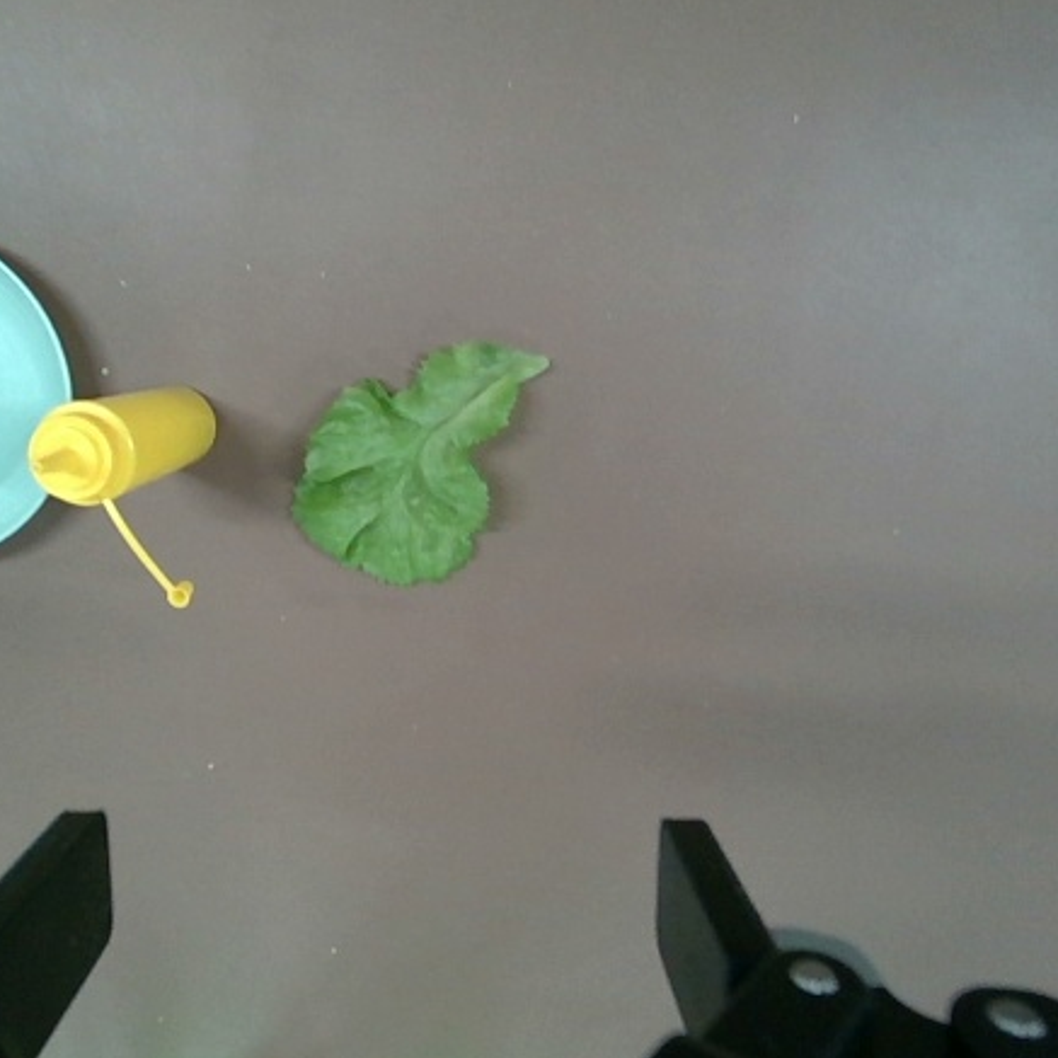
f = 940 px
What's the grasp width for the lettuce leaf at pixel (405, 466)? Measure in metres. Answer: 0.098m
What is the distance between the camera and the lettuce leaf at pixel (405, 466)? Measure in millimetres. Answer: 545mm
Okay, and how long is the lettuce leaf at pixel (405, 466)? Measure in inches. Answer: 5.6in
